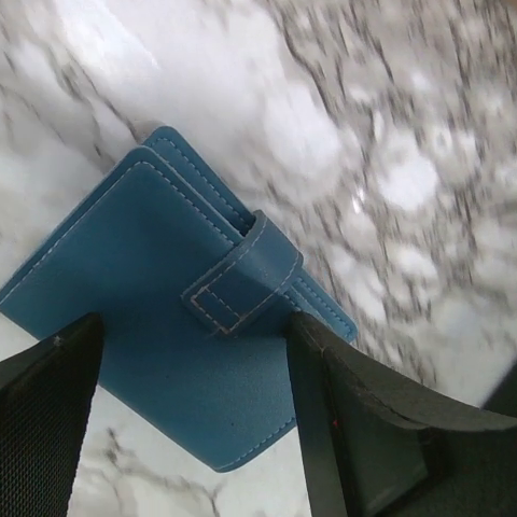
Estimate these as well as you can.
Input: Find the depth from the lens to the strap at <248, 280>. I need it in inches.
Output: Its depth is about 5.4 inches.
